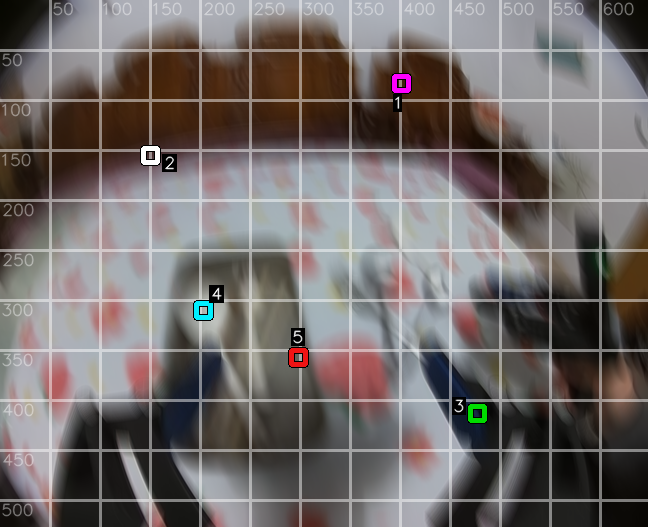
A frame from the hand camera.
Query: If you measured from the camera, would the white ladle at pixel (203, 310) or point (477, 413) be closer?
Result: point (477, 413)
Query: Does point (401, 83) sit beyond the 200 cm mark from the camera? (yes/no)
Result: No.
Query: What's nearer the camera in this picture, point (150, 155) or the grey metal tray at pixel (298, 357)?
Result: grey metal tray at pixel (298, 357)
